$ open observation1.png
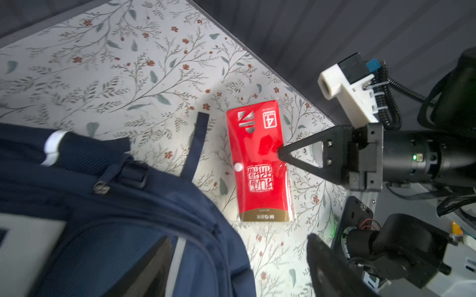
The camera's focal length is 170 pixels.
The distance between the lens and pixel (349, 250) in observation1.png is 33.6 cm.
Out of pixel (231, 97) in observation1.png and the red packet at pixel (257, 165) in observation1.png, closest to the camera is the red packet at pixel (257, 165) in observation1.png.
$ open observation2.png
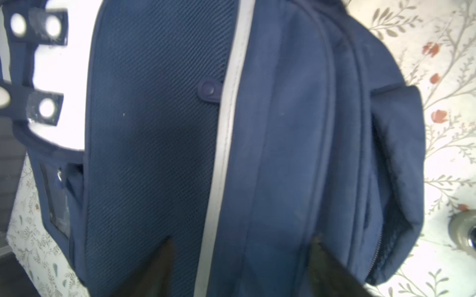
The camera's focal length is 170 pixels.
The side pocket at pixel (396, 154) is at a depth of 11.1 cm.
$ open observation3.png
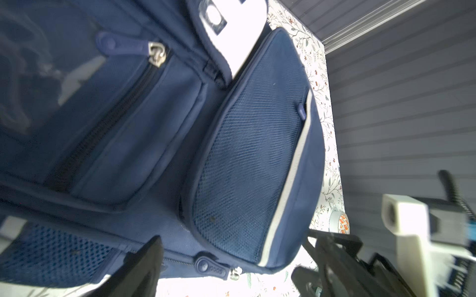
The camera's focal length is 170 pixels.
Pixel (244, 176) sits 14.3 cm from the camera.
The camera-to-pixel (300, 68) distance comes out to 23.3 cm.
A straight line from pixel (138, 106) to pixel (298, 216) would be 18.9 cm long.
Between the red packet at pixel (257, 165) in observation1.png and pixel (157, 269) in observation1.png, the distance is 18.0 cm.
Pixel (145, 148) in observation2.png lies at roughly 11.2 cm from the camera.
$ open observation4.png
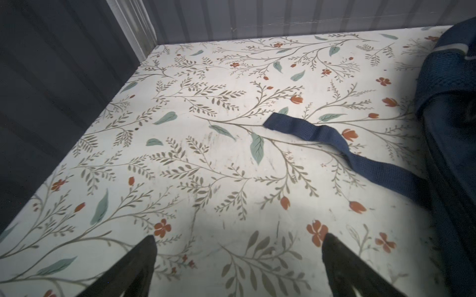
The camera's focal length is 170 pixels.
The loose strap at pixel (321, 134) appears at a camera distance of 16.3 cm.
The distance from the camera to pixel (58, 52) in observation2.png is 13.6 cm.
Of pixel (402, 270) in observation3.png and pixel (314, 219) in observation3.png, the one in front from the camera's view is pixel (402, 270) in observation3.png.
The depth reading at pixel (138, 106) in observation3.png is 11.7 cm.
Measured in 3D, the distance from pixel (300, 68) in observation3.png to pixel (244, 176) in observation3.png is 17.6 cm.
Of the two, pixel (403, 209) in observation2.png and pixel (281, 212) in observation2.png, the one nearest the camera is pixel (281, 212) in observation2.png.
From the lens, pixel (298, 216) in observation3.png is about 19.3 cm away.
